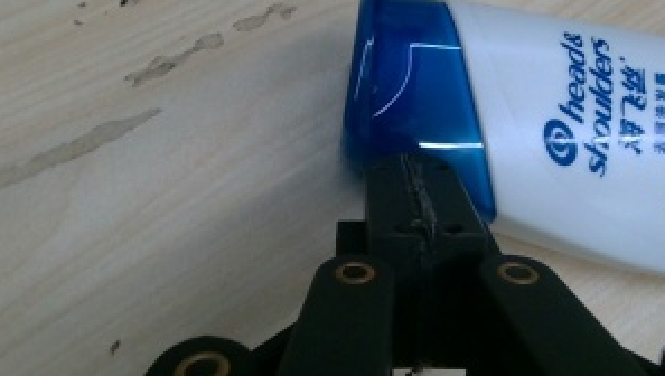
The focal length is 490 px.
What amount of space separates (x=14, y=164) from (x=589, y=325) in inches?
5.49

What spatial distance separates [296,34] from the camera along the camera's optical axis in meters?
0.145

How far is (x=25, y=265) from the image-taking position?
128 millimetres

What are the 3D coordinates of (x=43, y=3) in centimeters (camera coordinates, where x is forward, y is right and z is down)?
(14.3, -8.4, -5.4)

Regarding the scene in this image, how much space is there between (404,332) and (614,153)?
0.071 metres

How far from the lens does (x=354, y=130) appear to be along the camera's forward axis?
106 millimetres

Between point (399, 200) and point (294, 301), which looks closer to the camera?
point (399, 200)

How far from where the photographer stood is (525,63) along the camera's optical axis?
11.4 cm

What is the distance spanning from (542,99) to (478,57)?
0.061ft

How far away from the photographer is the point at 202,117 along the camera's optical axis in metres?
0.138

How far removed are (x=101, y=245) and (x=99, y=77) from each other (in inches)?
1.86

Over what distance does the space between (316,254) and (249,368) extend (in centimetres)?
7.2

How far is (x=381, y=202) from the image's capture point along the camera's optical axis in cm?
8.6

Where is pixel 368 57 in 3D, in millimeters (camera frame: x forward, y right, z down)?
(116, 9, -32)

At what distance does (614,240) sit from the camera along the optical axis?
4.68 inches

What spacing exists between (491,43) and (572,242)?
5.4 cm

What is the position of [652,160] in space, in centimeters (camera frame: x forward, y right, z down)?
(11.1, 7.6, -0.7)

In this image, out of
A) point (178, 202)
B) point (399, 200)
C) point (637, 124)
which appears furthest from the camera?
point (178, 202)

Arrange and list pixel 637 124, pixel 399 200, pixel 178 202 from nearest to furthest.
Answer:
pixel 399 200
pixel 637 124
pixel 178 202

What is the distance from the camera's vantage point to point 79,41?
0.141 metres

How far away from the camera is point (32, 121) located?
13.6cm

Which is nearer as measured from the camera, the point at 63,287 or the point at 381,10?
the point at 381,10
